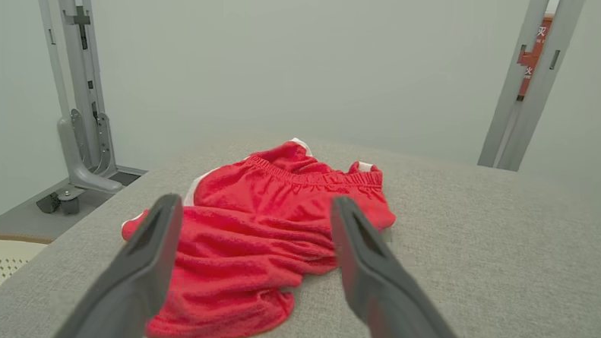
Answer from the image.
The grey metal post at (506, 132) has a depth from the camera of 33.0 in.
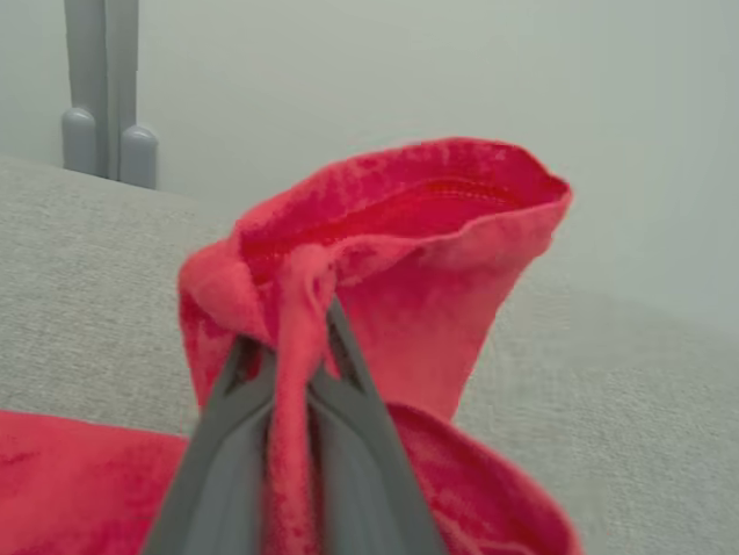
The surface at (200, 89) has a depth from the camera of 22.5 in.
